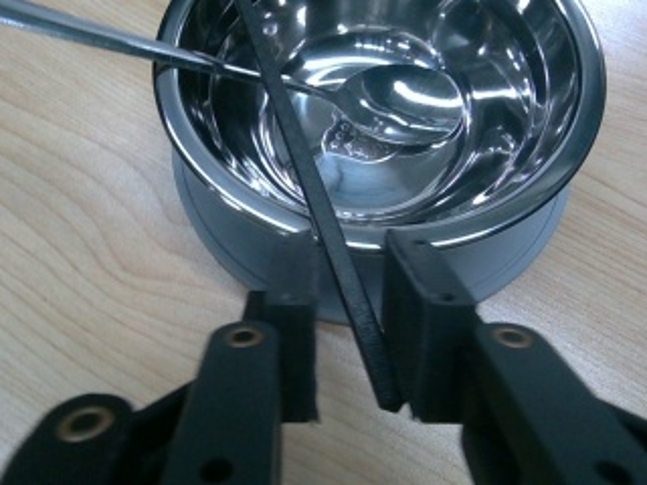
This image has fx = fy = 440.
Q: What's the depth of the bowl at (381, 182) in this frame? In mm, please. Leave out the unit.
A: 168
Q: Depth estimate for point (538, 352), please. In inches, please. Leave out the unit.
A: 2.7
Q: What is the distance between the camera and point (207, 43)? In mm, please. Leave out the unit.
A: 147
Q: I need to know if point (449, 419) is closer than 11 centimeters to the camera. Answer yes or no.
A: yes
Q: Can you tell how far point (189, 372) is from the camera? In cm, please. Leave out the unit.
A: 14.8
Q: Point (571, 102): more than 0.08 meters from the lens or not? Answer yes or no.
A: yes
